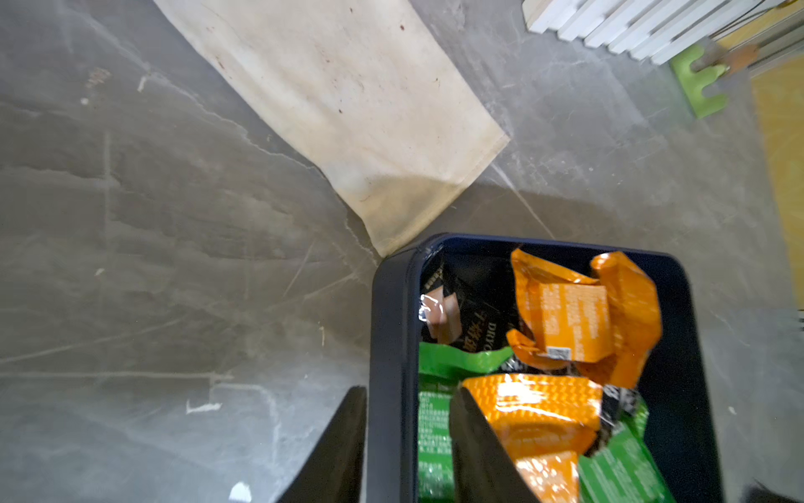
move needed by the fingertips to reach the green packet located at <621, 475>, gripper frame
Answer in a sentence. To touch the green packet located at <621, 475>, the robot must shift its gripper 0.11 meters to the right, 0.08 meters down and 0.02 meters forward.
wrist camera vertical offset from the gripper's centerline to the navy storage box located at <679, 435>
Answer in a sentence. According to the wrist camera, the navy storage box located at <679, 435> sits relative to the claw's center line at 0.09 meters down.
how far in front of the tool tip is the navy storage box located at <679, 435>, along the approach
Answer in a sentence. The remaining forward travel before the fingers are even with the navy storage box located at <679, 435> is 0.04 meters.
